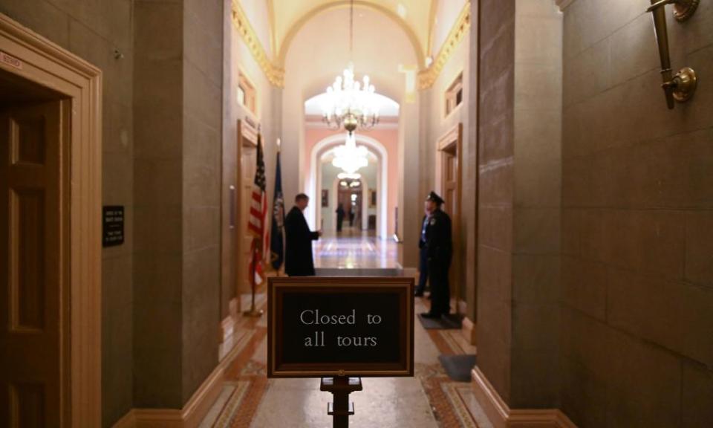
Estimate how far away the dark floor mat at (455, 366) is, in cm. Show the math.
Edges: (438, 359), (476, 359)
True size ≈ 35.7 cm
Size in pixels = 476 − 438 = 38 px
Focal length ≈ 420 px
Distance from the camera = focal length × true size ÷ size in pixels = 420 × 35.7 ÷ 38 = 394.6 cm
